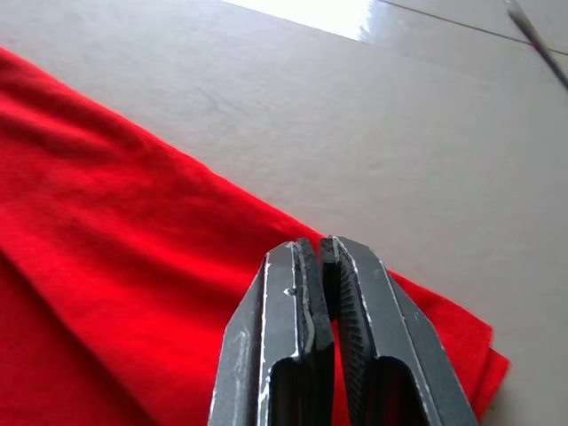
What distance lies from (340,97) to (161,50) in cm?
9.2

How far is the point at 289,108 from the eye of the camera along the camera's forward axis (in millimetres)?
156

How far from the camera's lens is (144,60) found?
0.169 m

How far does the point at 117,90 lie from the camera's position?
165 millimetres

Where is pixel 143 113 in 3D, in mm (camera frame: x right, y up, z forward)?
(-65, 45, 160)

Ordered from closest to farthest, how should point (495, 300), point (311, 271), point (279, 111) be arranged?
point (311, 271)
point (495, 300)
point (279, 111)

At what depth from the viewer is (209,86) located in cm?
16.3

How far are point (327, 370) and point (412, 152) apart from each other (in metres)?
0.111

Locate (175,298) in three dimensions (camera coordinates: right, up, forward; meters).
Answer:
(-0.040, -0.032, 0.126)

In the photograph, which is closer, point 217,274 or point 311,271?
point 311,271

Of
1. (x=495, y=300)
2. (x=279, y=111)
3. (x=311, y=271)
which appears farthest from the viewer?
(x=279, y=111)

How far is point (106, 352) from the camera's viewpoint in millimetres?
113

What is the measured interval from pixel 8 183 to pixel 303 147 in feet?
0.411

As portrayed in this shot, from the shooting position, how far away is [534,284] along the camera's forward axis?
0.418 feet

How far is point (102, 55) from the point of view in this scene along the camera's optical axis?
0.172 m

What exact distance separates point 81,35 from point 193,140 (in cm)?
9.0

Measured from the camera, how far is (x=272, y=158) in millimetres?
149

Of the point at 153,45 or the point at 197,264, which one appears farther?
the point at 153,45

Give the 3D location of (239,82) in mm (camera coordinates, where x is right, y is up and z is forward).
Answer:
(-21, 60, 162)

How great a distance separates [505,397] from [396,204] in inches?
2.95

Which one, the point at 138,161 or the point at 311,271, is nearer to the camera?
the point at 311,271

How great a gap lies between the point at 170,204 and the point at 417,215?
0.099 metres

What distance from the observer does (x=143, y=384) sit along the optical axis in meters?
0.107
